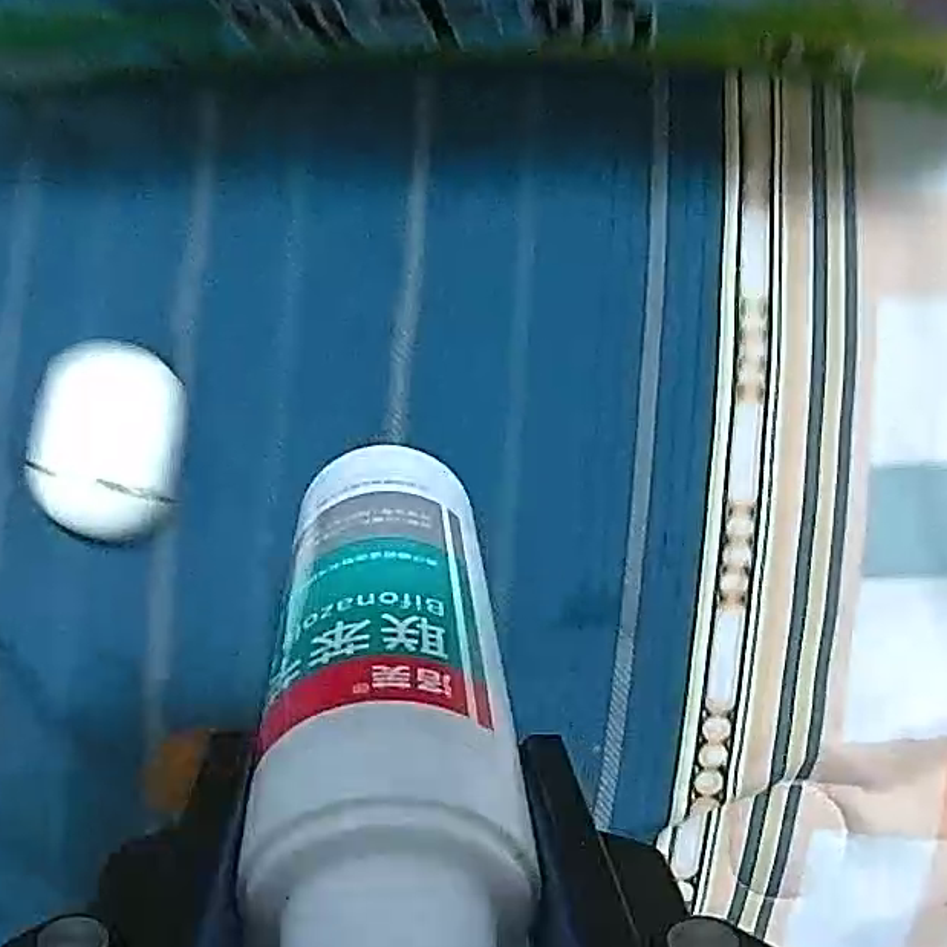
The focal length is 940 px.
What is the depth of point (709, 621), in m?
0.237
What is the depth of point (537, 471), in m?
0.248
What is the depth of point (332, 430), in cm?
26.1
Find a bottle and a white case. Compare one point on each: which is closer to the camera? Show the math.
Bottle: at (381, 687), depth ≈ 10.7 cm
White case: at (100, 439), depth ≈ 26.7 cm
Depths: 10.7 < 26.7
Closer to the camera: bottle
